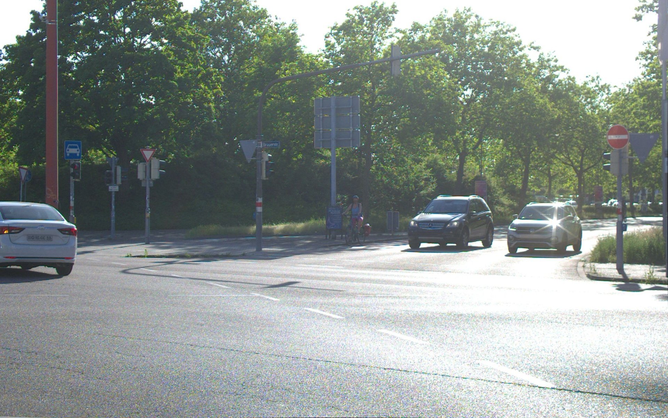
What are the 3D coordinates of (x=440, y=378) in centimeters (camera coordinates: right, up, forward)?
(85, -134, 931)

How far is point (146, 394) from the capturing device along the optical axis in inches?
341

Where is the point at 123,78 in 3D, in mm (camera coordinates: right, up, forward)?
(-10239, 6141, 58692)

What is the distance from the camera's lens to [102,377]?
946cm

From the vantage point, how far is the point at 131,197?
2346 inches

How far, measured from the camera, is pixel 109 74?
5768 centimetres

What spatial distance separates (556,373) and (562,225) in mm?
26895

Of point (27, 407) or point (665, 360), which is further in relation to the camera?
point (665, 360)

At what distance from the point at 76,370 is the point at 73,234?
42.3 feet

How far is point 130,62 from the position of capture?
54.3 metres

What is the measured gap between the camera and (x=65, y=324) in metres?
13.2

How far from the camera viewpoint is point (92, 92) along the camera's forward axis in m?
54.1

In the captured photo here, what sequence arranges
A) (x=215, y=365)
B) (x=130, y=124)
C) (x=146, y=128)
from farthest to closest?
(x=130, y=124) → (x=146, y=128) → (x=215, y=365)

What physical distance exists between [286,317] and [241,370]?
4.76m

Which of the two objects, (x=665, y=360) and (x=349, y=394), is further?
(x=665, y=360)

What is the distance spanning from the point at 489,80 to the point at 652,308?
54.8m

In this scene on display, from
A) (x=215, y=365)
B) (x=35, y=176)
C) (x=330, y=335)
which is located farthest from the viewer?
(x=35, y=176)

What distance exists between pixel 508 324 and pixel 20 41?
49.6 meters

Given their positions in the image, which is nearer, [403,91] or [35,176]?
[35,176]

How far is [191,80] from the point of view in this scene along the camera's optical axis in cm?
5487

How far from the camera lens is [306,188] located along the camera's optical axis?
69539 mm

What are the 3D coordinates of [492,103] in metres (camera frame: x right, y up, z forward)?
(9.83, 6.12, 72.76)

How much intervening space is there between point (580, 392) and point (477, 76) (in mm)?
62744
